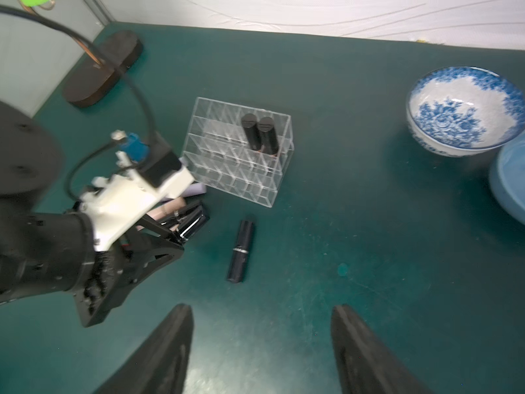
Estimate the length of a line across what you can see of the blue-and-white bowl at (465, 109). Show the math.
True size ≈ 11.3 cm
Edges: (460, 66), (473, 155)
Size in the image = sqrt((473 - 460)^2 + (155 - 66)^2) = 90 px
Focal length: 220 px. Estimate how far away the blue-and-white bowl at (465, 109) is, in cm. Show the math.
Distance = focal length * true size / size in the image = 220 * 11.3 / 90 = 27.6 cm
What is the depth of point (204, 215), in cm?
32.8
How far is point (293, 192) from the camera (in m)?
0.32
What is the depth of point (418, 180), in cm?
29.5
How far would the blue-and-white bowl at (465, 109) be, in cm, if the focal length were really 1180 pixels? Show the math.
Distance = focal length * true size / size in the image = 1180 * 11.3 / 90 = 148.2 cm
